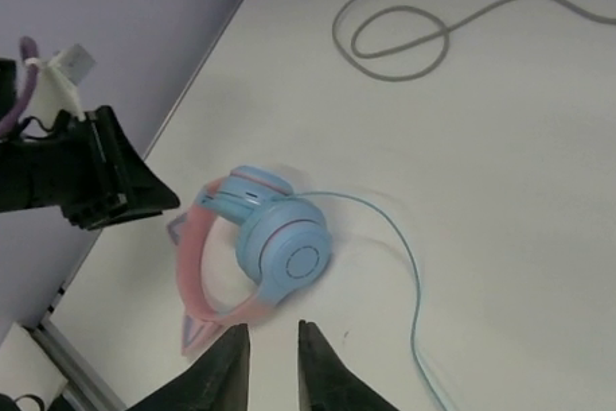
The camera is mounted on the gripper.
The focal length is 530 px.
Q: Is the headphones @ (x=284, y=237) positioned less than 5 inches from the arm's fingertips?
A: no
